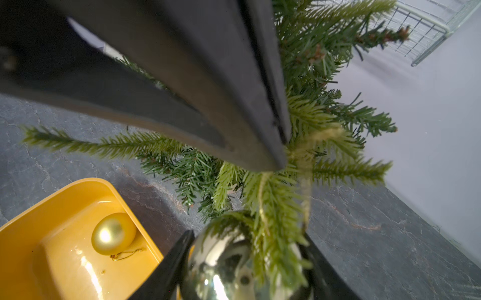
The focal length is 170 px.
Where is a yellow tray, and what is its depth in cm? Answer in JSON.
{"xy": [52, 265], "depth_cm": 26.5}
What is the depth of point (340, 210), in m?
0.377
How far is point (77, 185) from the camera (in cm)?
27.4
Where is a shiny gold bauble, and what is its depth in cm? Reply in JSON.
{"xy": [114, 232], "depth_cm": 25.7}
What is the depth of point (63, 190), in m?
0.264
